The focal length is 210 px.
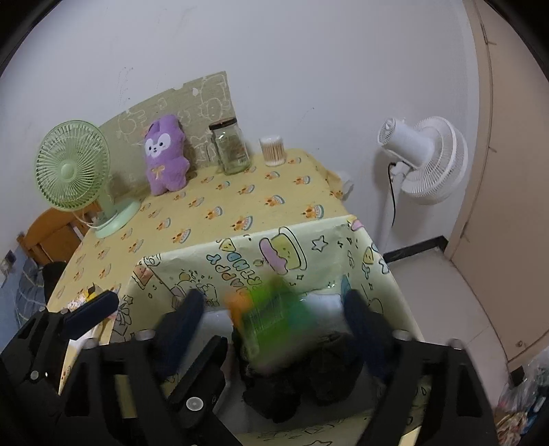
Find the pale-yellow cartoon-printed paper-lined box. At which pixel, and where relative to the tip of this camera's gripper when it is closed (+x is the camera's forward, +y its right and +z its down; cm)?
(240, 260), offset (4.0, -2.8, -1.7)

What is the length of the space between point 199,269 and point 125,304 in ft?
0.234

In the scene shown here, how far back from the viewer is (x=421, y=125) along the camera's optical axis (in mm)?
471

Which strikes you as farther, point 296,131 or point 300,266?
point 296,131

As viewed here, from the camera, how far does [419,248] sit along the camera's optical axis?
1.036m

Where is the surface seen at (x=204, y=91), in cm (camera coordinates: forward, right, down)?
(46.8, -19.1, -40.3)

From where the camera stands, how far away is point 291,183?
16.61 inches

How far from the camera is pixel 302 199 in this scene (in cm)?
37.0

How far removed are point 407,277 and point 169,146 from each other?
1.223m

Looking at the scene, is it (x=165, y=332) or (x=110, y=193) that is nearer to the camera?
(x=165, y=332)

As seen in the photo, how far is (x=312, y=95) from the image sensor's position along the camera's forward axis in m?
0.508

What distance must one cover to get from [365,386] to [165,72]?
0.741 m

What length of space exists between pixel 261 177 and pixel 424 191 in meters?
0.440

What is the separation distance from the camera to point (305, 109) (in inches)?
21.01

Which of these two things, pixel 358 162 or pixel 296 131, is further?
pixel 358 162

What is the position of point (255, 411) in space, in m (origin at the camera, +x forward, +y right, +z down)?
(0.128, -0.015, 0.143)

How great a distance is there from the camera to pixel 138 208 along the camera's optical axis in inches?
19.77

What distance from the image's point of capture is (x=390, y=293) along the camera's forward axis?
0.106 metres
